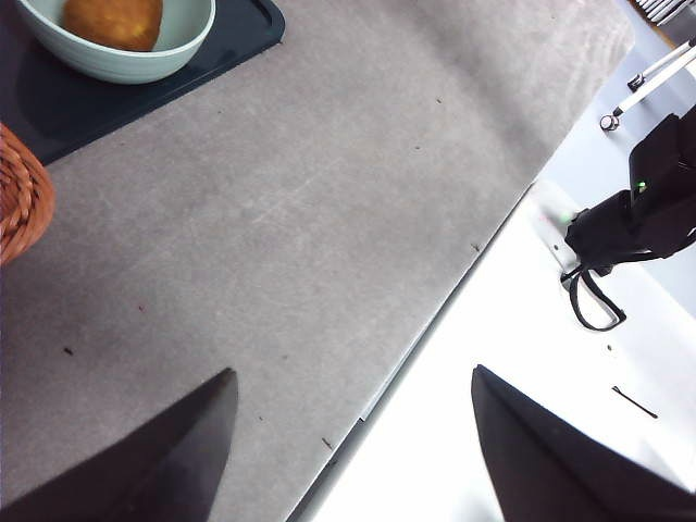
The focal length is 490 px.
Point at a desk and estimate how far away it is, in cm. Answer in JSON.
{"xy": [327, 196], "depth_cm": 39.0}
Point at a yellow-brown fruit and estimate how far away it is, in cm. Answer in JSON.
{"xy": [114, 19], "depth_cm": 30.9}
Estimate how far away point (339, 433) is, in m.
0.321
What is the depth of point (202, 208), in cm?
33.8
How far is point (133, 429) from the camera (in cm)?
26.9
